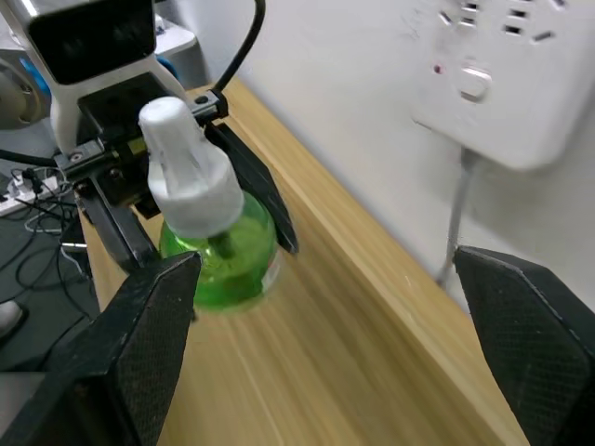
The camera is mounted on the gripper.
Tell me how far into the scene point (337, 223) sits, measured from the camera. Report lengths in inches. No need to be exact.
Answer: Approx. 17 in.
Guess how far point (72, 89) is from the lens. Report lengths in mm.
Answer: Approx. 149 mm.
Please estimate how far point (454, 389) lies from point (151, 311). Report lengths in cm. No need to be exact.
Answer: Approx. 31 cm.
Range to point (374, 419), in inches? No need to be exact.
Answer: Approx. 11 in.
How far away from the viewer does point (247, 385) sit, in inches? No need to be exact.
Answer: Approx. 12 in.
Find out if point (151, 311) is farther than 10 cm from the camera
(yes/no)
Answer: No.
